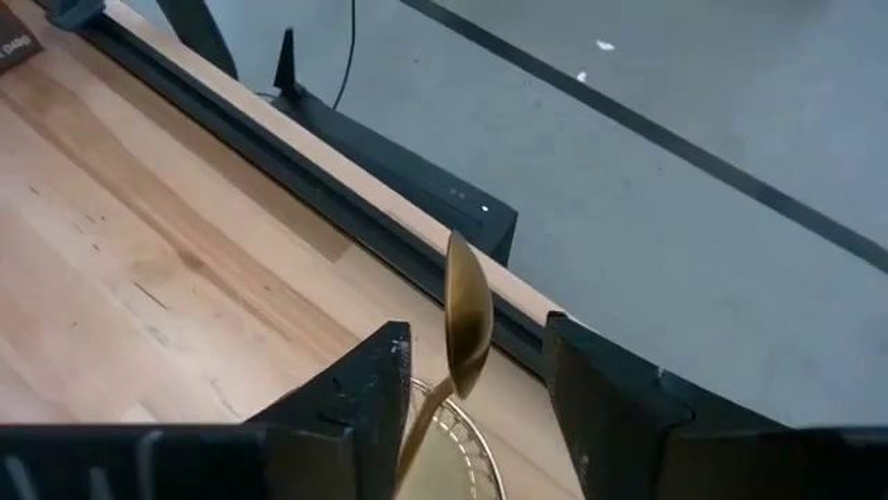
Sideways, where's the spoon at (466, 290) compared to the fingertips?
Left by 0.4 cm.
